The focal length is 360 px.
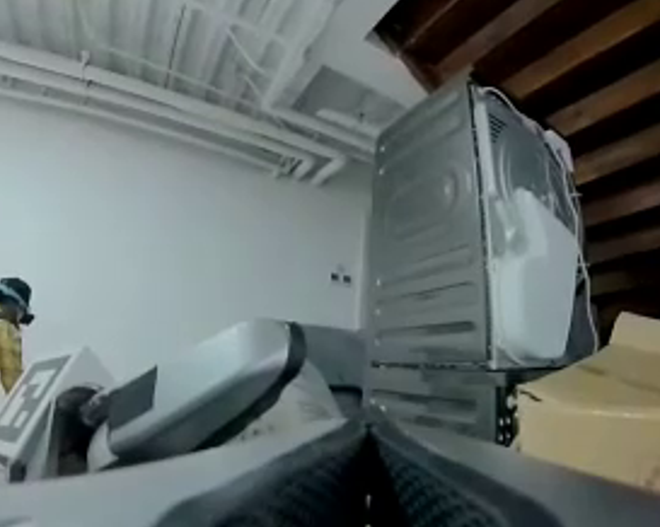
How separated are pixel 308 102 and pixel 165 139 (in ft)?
3.414

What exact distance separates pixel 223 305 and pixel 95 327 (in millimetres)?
793

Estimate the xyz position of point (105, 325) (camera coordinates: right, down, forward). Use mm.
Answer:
(-1330, 371, 2015)

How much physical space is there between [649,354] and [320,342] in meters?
2.061

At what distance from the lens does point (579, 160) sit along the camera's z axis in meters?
1.632

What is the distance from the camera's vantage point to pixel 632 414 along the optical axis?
25.4cm

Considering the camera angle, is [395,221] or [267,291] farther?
[267,291]

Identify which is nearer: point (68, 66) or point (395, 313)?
point (395, 313)

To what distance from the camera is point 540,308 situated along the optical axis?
78.4cm

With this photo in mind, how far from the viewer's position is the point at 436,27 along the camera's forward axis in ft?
4.997

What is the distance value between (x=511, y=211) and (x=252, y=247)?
1.977 meters

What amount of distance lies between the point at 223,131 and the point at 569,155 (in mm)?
2033

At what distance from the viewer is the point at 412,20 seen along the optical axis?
160.6 centimetres

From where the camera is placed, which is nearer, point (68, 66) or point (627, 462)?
point (627, 462)

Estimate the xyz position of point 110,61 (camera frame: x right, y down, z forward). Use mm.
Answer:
(-1547, -1356, 2148)

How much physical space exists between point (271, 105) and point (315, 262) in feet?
3.908

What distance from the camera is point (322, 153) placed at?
2.526 m

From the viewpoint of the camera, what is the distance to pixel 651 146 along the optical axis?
4.219ft

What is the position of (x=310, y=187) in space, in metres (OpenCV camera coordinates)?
(-0.161, -0.613, 2.908)

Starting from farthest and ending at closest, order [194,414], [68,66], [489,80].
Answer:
[68,66]
[489,80]
[194,414]

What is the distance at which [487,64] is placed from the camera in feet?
4.986

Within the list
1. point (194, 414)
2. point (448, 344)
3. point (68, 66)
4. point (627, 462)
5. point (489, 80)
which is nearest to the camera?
point (194, 414)

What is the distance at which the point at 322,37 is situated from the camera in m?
1.646
